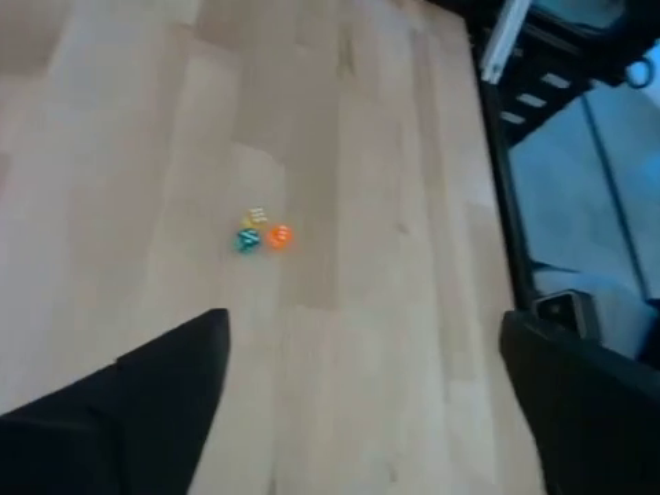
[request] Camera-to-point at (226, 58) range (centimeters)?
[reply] 38.9 centimetres
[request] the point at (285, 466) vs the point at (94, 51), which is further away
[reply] The point at (94, 51)
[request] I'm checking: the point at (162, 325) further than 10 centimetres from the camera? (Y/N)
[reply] Y
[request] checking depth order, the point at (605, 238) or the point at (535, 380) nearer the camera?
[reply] The point at (535, 380)
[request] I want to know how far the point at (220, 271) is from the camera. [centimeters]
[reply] 30.9 centimetres
